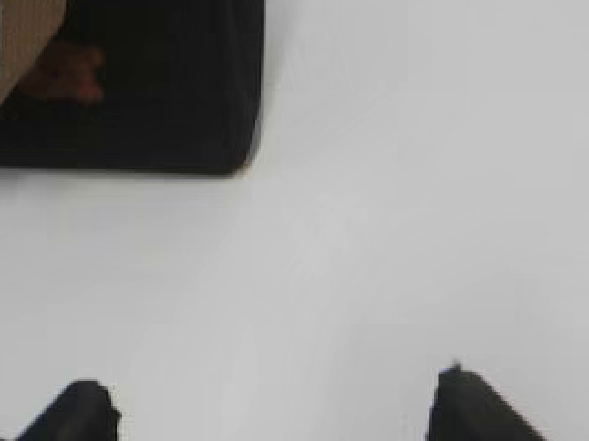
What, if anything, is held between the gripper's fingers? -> Nothing
Give the 3D distance separating the spot at (x=527, y=217) and the spot seen at (x=137, y=2). Answer in cm. Number only. -> 20.6
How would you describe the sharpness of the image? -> The image is somewhat blurry and lacks fine detail.
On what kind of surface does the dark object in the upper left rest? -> A plain white surface
